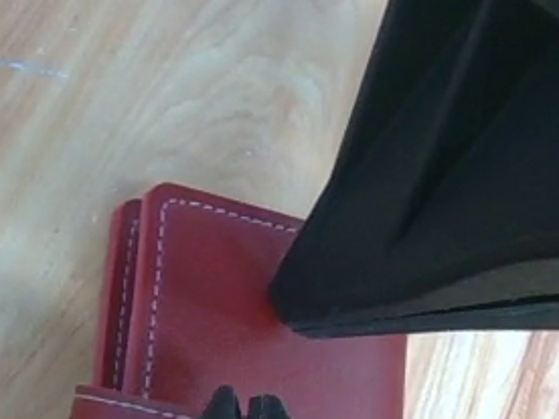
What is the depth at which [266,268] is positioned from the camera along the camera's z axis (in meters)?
0.179

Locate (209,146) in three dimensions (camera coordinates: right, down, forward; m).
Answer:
(-0.017, -0.014, 0.208)

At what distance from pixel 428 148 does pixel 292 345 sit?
0.188 ft

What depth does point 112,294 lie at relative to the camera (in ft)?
0.568

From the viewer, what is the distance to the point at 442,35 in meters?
0.152

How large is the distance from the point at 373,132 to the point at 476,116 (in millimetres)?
26

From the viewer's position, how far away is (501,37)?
0.133m

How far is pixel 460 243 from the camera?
136 millimetres

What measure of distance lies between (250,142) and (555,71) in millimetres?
96

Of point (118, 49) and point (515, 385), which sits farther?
point (515, 385)

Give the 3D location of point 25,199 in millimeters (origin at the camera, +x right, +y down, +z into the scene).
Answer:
(-52, -2, 179)

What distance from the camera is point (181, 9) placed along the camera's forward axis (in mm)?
213

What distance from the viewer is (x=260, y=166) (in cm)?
21.5

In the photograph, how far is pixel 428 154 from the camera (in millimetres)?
142

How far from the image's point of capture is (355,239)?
159 millimetres

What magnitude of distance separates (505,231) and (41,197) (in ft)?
0.320

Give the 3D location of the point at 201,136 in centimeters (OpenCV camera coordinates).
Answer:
(-1.8, -1.7, 20.8)

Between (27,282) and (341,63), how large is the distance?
10.6 cm

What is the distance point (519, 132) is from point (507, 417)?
13.5 centimetres
